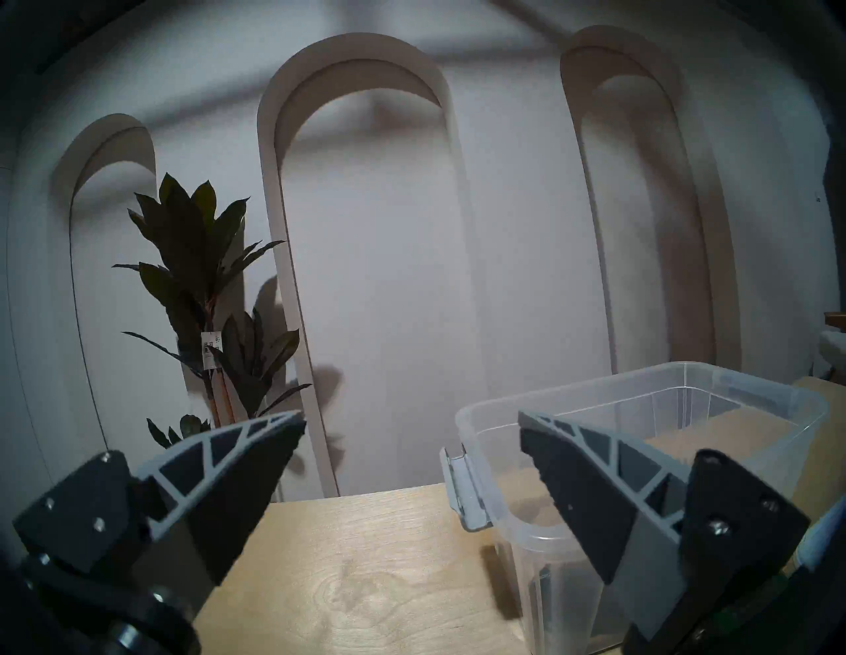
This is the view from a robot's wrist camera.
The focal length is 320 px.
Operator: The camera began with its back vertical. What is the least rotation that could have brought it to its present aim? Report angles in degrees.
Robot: 8
